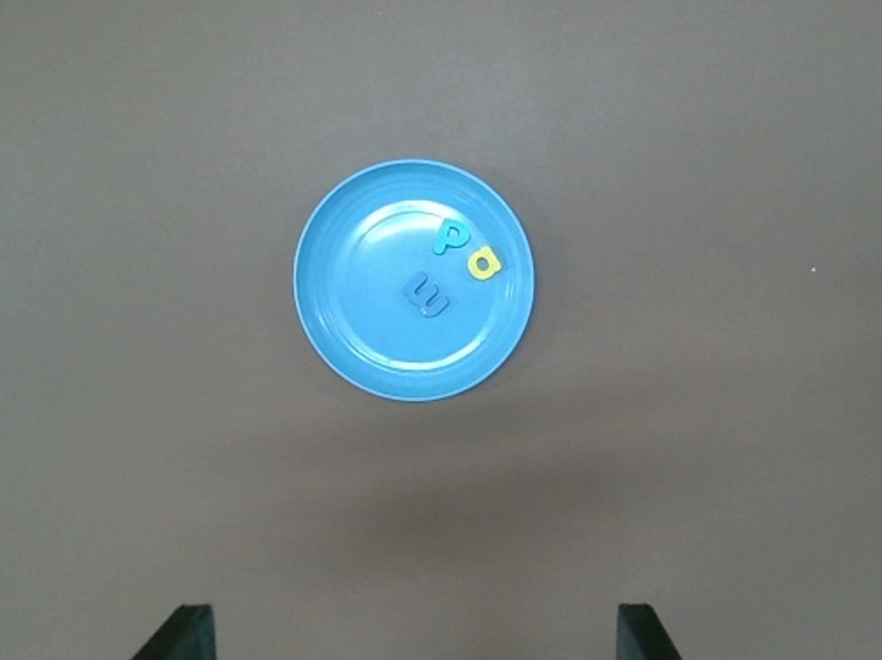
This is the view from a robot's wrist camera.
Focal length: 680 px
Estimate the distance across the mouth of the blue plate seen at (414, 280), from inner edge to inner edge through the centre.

185 millimeters

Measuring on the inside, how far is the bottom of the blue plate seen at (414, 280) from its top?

17 millimeters

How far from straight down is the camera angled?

8°

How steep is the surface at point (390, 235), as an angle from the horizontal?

1°

